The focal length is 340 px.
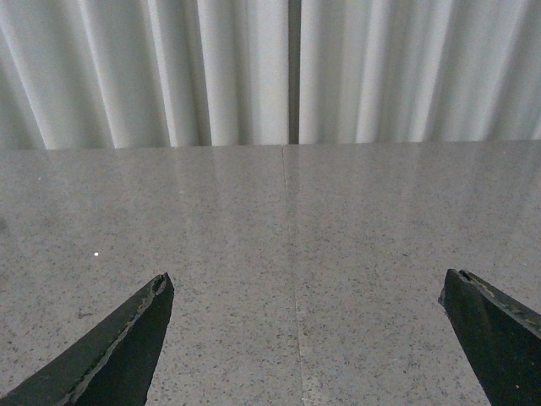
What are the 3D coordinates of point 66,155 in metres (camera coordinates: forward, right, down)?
(0.655, -0.401, -0.102)

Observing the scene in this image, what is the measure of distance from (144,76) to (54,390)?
71.6cm

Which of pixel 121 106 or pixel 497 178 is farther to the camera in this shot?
pixel 121 106

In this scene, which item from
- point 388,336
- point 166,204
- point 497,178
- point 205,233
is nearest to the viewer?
point 388,336

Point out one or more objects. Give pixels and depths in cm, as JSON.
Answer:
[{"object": "speckled table", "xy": [287, 211], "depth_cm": 46.1}]

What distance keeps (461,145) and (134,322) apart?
0.75 m

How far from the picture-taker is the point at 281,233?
41.7cm

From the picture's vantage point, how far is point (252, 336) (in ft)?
0.93

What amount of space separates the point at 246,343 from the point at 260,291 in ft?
0.20

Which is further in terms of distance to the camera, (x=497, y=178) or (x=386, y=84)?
(x=386, y=84)

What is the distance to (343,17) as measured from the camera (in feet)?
1.96

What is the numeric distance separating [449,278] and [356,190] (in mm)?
422

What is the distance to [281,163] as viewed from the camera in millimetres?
605

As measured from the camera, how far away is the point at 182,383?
24.8 centimetres

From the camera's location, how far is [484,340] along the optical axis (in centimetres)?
8.4

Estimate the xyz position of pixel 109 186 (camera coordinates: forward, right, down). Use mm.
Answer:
(534, -257, -33)

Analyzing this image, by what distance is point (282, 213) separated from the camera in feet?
1.50

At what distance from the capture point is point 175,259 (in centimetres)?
37.4
